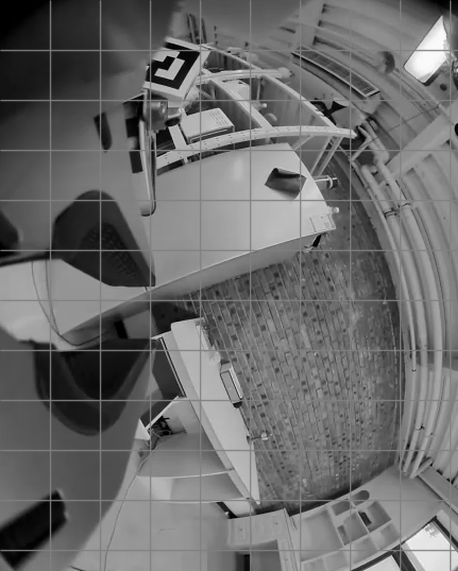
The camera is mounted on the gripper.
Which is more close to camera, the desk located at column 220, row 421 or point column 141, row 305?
desk located at column 220, row 421

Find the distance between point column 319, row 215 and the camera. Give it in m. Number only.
0.616

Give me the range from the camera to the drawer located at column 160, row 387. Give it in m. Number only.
0.653

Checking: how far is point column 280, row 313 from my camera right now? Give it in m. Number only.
1.174

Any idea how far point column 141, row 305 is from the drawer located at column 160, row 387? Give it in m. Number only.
0.501

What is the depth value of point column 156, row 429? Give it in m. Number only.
0.949

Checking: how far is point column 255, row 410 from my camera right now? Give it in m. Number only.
1.086

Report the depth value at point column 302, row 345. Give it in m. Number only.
1.142

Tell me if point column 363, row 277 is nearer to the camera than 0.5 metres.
no

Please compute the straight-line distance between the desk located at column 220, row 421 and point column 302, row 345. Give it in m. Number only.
0.841

